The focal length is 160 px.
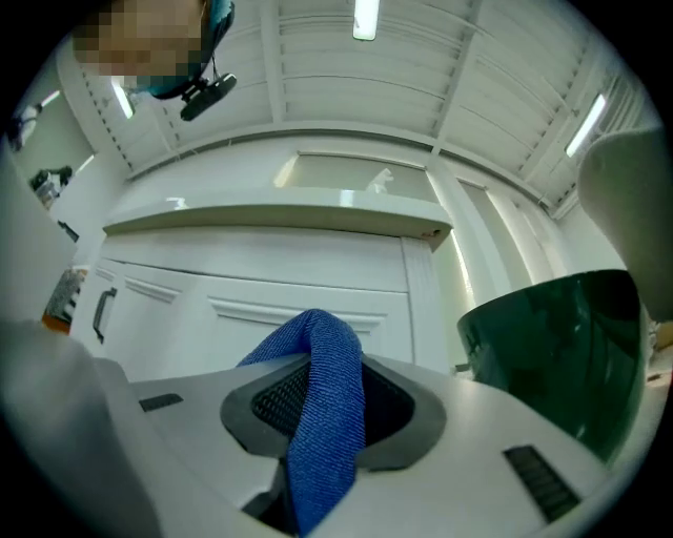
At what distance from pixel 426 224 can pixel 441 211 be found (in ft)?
0.127

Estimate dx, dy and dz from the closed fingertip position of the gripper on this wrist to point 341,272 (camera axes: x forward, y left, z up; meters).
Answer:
(0.091, -0.014, 0.054)

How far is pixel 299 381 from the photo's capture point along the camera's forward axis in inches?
3.08

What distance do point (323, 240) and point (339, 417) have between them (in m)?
0.197

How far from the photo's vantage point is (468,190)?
1.420m

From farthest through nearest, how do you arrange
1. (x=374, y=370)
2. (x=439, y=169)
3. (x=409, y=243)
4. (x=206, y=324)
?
(x=439, y=169) > (x=409, y=243) > (x=206, y=324) > (x=374, y=370)

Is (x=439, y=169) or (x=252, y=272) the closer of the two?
(x=252, y=272)

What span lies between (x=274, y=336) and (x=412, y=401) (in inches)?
3.47

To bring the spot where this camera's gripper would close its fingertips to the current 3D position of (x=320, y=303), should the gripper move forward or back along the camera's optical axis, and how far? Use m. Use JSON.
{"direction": "forward", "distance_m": 0.069}

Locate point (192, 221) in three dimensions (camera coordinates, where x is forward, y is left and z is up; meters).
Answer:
(0.220, 0.255, 0.094)

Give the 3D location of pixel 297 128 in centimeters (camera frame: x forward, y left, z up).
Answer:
(138.9, 43.0, 162.8)

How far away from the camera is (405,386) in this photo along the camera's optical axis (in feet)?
0.192

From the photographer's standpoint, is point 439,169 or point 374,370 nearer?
point 374,370

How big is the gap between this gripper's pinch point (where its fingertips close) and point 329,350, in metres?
0.022

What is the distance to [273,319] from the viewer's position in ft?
0.547

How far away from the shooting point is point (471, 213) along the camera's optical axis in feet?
3.354

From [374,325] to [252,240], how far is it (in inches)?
7.99

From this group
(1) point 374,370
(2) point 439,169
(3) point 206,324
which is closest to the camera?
(1) point 374,370

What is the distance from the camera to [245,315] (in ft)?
0.546

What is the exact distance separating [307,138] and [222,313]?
2062 millimetres

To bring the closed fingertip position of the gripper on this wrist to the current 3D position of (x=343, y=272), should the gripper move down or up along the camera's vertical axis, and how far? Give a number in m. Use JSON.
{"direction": "up", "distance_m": 0.054}

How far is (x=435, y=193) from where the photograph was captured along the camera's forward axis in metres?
1.335

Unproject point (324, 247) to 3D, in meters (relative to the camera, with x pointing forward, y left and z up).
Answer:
(0.214, 0.015, 0.035)

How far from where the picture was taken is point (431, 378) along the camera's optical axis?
61 millimetres

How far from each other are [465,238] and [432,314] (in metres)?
1.229

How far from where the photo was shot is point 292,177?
4.373 ft
